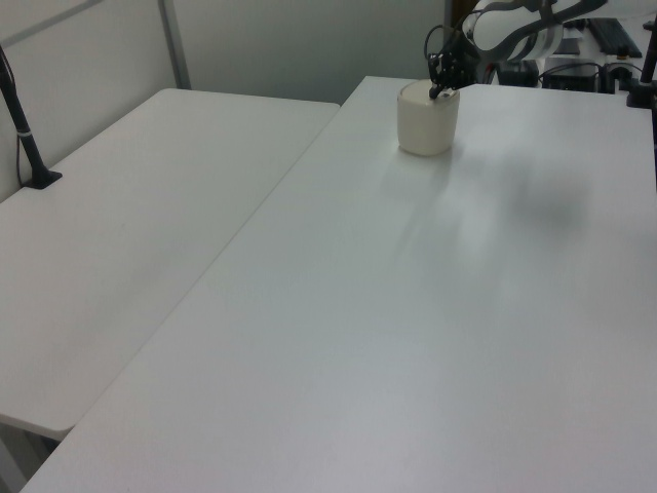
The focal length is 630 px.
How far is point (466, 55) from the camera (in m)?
1.287
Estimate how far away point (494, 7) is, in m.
1.103
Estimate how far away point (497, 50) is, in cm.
110.8
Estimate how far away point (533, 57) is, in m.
1.161
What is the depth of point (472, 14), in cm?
123.9
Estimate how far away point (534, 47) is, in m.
1.132
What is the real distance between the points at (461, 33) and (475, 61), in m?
0.064
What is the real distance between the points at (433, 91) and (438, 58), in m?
0.093
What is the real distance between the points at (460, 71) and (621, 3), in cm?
41.2
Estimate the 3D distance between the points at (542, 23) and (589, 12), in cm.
7.4
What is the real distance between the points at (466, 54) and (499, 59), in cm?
17.7
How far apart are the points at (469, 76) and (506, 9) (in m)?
0.294
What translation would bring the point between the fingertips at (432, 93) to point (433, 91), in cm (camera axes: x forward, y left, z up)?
-2.0, 0.1, 0.0
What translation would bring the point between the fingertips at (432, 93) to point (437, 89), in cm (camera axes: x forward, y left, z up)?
-2.6, -0.7, 0.3
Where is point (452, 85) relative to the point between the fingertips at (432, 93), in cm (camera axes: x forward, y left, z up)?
-3.9, -3.7, 0.9
